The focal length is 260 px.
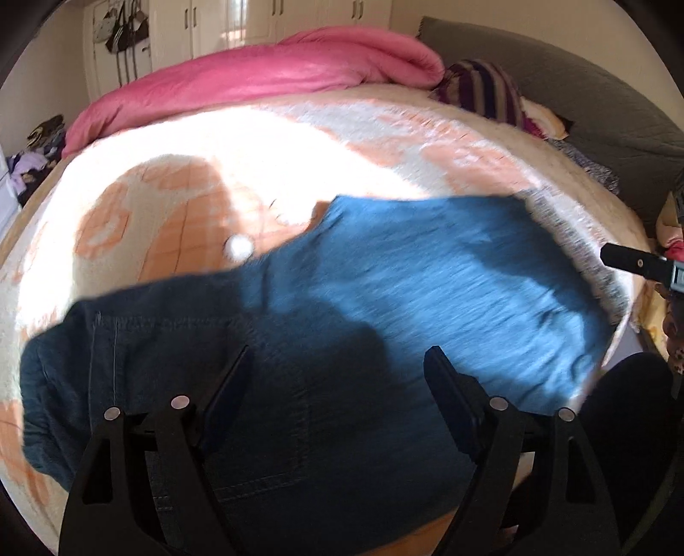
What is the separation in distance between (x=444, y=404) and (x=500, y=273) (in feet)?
0.495

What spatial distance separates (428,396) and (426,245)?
4.63 inches

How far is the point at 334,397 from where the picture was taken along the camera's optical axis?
0.399 ft

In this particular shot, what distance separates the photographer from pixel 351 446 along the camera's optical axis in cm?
10.7

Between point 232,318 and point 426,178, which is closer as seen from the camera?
point 232,318

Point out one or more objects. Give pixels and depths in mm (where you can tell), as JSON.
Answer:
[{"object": "striped pillow", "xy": [487, 92], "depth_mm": 719}, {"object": "pink quilt", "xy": [265, 77], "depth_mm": 577}, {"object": "bed", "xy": [180, 180], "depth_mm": 264}, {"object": "white lace-trimmed cloth", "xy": [569, 240]}, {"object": "blue pants", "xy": [385, 308], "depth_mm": 156}]

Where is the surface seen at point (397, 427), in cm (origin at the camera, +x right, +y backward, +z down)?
(2.9, -11.5, 7.4)

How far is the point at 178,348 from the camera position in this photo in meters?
0.120

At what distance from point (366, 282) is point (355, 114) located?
462 millimetres

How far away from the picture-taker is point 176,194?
0.243 metres

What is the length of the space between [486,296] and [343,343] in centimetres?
11.2

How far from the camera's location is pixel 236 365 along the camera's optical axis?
91 millimetres

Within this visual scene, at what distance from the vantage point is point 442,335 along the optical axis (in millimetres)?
147

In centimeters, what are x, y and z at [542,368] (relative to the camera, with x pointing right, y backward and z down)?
(14.1, -13.5, 6.1)

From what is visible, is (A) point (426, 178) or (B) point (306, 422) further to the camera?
(A) point (426, 178)

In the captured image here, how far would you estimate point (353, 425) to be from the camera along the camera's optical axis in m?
0.114

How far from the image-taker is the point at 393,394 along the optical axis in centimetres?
12.6

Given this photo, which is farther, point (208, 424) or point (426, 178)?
point (426, 178)
